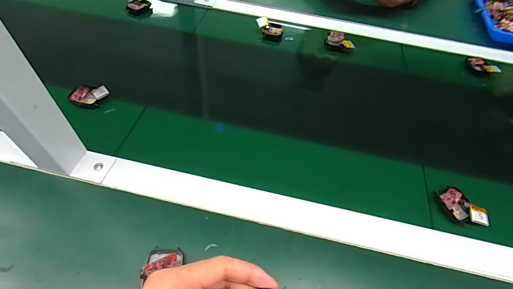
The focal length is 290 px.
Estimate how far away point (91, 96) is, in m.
0.413
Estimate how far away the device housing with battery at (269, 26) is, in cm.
56.2
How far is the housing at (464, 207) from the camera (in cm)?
35.7
